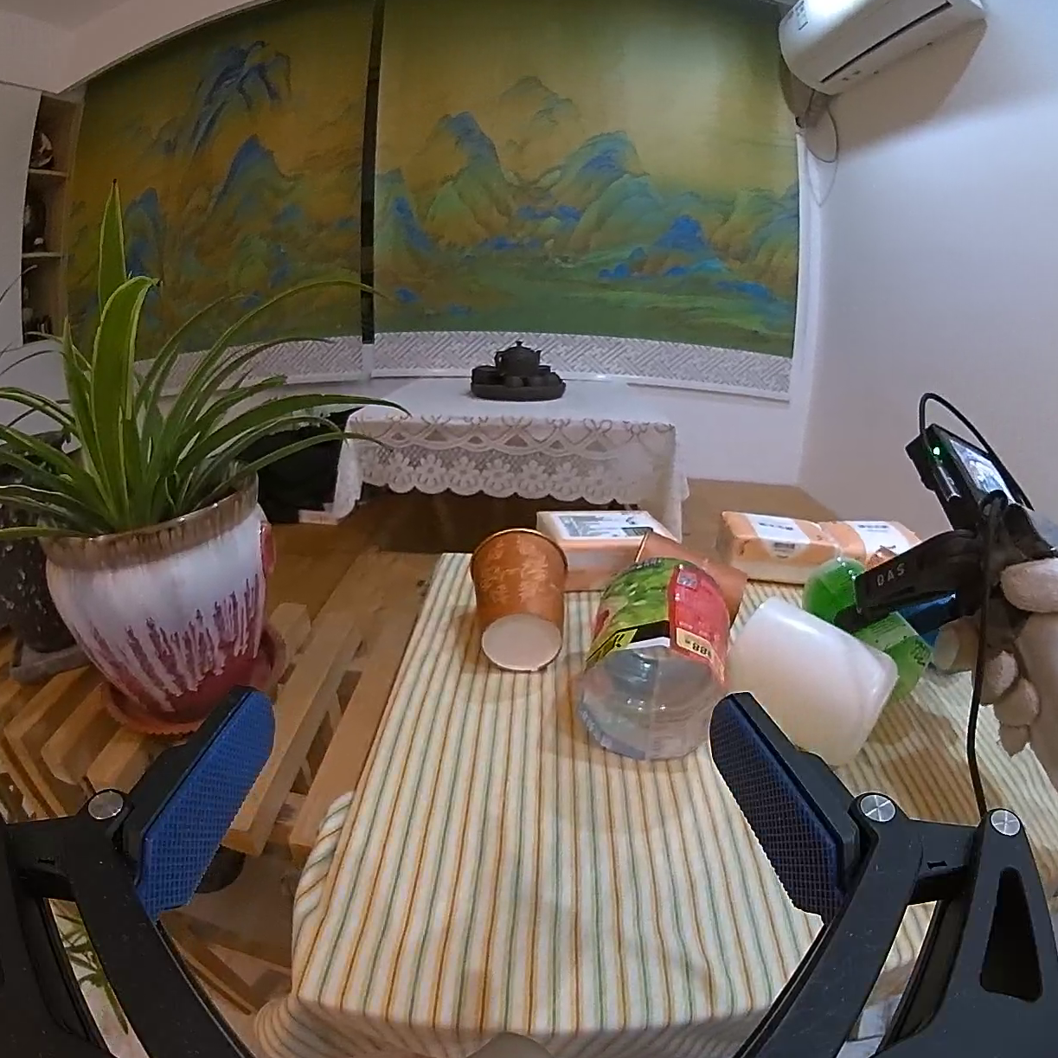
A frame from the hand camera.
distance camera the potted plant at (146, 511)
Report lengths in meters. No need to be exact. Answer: 0.27 meters
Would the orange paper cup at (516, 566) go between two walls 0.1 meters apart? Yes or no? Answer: Yes
